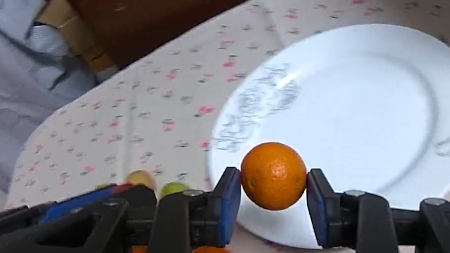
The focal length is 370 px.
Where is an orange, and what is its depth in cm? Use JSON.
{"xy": [272, 169], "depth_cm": 14.0}
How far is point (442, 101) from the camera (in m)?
0.237
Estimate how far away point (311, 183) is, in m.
0.128
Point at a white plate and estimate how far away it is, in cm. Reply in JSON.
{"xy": [376, 106], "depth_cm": 26.6}
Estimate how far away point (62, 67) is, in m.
0.666
